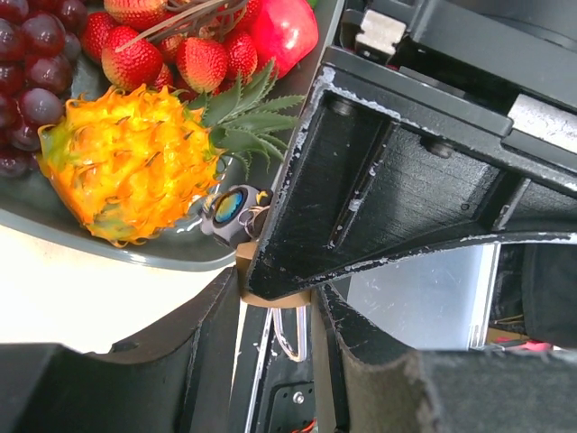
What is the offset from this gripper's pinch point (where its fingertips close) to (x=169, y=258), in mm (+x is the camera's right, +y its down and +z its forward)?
(-85, 5, 113)

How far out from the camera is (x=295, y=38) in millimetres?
301

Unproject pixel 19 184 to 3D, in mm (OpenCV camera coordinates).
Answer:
(-182, -23, 230)

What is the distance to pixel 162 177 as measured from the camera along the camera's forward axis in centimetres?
21.2

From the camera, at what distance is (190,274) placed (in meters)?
0.338

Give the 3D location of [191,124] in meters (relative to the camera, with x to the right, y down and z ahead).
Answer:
(-0.068, -0.063, 0.231)

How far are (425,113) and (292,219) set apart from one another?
0.049 metres

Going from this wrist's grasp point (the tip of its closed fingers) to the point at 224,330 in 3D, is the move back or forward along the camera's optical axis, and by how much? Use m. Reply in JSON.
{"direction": "back", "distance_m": 0.052}

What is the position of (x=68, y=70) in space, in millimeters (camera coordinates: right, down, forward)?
(-138, -90, 211)

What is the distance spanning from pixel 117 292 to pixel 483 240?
29.0cm

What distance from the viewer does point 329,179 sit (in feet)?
0.337

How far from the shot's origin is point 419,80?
0.272 feet

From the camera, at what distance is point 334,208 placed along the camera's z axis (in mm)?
107

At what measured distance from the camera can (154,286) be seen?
1.038 ft

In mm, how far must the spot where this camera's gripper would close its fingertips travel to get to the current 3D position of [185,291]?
216

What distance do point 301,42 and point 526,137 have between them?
263 mm

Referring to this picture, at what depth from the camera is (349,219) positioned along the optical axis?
0.106m

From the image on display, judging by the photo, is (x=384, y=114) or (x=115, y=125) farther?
(x=115, y=125)

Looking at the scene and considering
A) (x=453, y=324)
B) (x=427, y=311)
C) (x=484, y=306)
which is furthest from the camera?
(x=484, y=306)

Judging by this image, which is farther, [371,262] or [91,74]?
[91,74]

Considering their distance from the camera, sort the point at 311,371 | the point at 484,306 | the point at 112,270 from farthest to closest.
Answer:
1. the point at 484,306
2. the point at 112,270
3. the point at 311,371

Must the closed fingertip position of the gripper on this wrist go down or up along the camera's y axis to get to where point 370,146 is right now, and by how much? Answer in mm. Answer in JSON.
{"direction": "up", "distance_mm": 44}

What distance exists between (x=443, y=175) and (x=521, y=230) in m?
0.026

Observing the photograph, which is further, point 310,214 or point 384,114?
point 310,214

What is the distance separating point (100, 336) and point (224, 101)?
0.716 ft

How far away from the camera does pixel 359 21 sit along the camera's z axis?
0.080 m

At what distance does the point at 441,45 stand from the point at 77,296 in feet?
0.999
